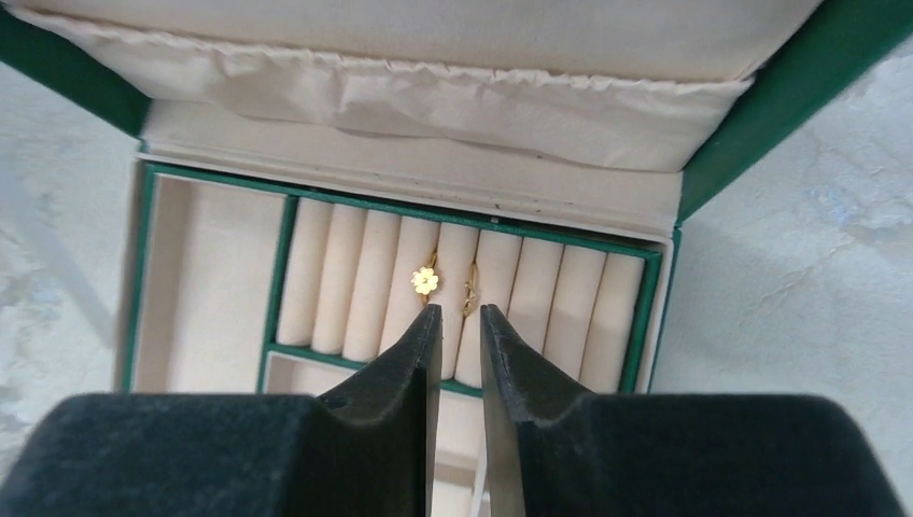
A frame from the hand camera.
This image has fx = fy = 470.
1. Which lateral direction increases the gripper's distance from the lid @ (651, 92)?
left
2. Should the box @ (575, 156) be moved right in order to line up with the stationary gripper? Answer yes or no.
No.
